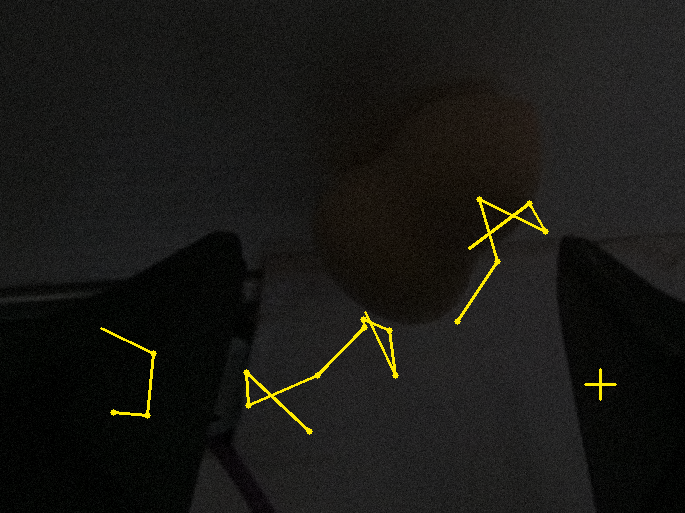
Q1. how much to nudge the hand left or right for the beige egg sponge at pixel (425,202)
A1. 0.6 cm right

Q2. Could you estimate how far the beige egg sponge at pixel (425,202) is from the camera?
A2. 14.7 cm

